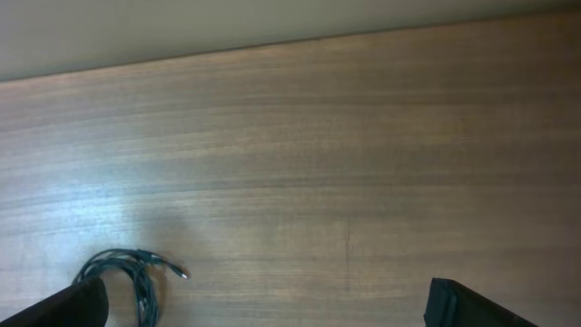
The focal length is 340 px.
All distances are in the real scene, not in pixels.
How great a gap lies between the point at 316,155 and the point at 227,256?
0.617 feet

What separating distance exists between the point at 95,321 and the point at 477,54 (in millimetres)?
573

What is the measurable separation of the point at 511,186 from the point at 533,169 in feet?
0.12

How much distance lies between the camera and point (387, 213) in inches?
17.94

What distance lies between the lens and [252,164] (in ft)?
1.62

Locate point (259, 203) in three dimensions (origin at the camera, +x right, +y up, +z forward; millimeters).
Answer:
(-44, -56, 476)

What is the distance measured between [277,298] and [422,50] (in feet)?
1.36

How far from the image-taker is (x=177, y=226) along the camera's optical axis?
0.48 metres

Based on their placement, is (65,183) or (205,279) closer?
(205,279)

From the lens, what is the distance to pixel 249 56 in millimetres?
549

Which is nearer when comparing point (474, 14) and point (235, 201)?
point (235, 201)

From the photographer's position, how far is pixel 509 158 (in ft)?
1.52

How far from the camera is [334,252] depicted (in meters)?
0.45

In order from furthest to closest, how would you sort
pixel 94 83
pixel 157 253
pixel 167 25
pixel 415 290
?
pixel 94 83 > pixel 167 25 > pixel 157 253 > pixel 415 290

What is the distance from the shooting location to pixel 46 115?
0.56 meters

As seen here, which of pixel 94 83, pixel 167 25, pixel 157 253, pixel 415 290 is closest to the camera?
pixel 415 290

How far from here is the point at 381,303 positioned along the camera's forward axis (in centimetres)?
42.3

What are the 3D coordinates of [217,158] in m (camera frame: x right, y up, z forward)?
(-0.109, 0.008, 0.502)

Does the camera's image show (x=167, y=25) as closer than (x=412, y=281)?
No

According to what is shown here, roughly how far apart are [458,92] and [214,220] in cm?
39.3

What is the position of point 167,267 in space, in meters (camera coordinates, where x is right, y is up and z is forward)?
(-0.171, -0.146, 0.459)

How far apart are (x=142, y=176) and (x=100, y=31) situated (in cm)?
23.0

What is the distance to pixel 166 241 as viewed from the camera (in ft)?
1.54
